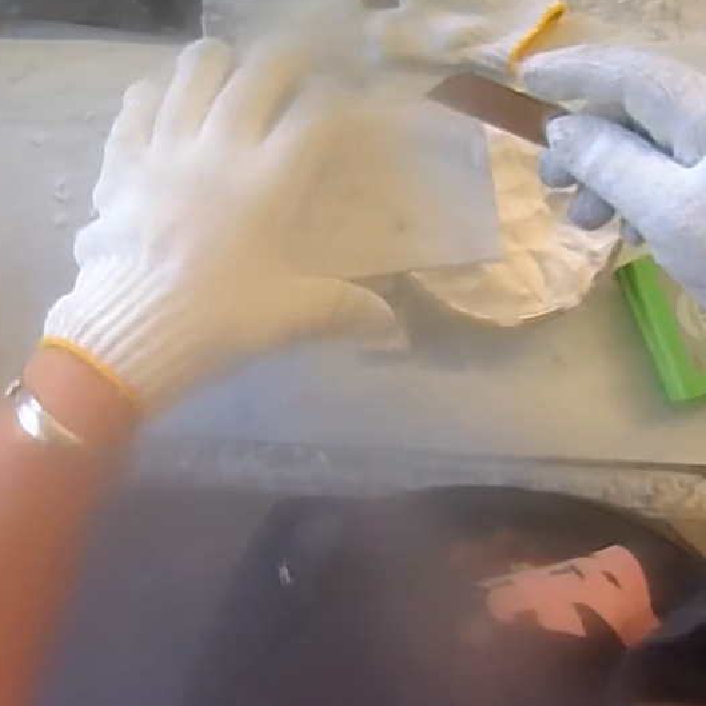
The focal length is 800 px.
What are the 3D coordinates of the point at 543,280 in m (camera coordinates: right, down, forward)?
(0.118, -0.046, 0.500)

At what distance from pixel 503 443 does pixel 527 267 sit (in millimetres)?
121

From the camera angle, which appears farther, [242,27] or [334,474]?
[334,474]

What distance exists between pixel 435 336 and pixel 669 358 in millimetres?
151

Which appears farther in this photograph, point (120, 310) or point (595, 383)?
point (595, 383)

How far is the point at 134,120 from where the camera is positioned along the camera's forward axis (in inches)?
13.44

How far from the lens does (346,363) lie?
0.533 meters

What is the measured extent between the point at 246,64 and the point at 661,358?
0.335 m

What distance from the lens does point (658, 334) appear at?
1.743 feet

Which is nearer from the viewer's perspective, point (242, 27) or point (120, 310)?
point (120, 310)

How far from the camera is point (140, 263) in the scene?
0.294m

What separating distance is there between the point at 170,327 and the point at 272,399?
24.4 centimetres

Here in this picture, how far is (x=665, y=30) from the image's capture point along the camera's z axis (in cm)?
56.5

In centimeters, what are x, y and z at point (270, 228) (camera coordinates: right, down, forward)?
(-3.3, -5.0, 31.3)

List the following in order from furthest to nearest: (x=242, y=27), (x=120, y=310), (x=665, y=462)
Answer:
(x=665, y=462)
(x=242, y=27)
(x=120, y=310)

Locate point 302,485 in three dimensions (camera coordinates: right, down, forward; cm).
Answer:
(-3.5, 8.8, 54.7)

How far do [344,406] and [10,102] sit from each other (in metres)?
0.317

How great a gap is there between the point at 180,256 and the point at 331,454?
0.271 m

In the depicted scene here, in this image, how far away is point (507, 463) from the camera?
1.793ft

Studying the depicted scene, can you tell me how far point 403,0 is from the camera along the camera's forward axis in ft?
1.761

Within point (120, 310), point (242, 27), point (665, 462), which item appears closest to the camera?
point (120, 310)

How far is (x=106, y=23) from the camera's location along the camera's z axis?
533mm

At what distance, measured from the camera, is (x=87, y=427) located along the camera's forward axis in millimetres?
285
